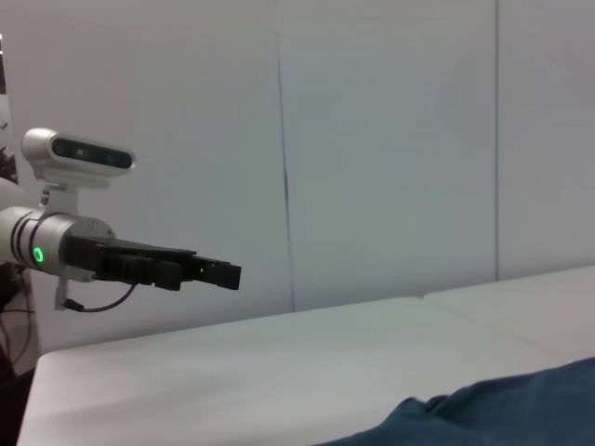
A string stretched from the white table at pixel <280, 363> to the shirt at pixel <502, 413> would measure 10.7 inches.
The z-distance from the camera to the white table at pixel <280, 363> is 27.0 inches.
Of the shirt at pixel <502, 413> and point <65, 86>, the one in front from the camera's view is the shirt at pixel <502, 413>.
